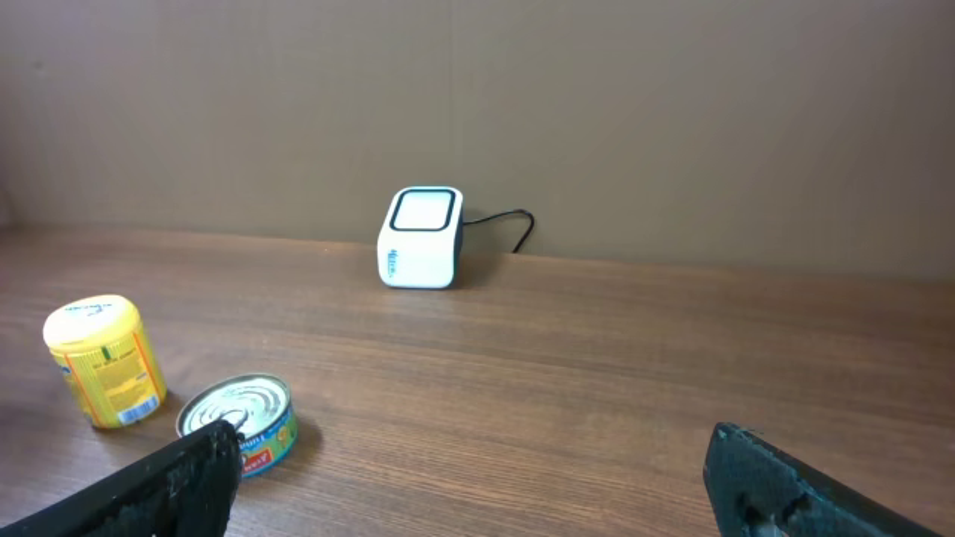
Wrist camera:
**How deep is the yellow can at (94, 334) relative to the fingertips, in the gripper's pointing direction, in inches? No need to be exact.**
Approx. 8 in.

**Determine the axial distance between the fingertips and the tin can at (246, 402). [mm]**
Approx. 197 mm.

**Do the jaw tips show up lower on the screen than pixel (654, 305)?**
Yes.

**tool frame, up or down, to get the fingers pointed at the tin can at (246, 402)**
Down.

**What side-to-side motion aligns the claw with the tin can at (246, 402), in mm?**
161 mm left.

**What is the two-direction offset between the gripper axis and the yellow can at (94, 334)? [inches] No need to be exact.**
10 in left, 4 in down.

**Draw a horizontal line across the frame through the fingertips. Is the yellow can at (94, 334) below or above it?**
Above.

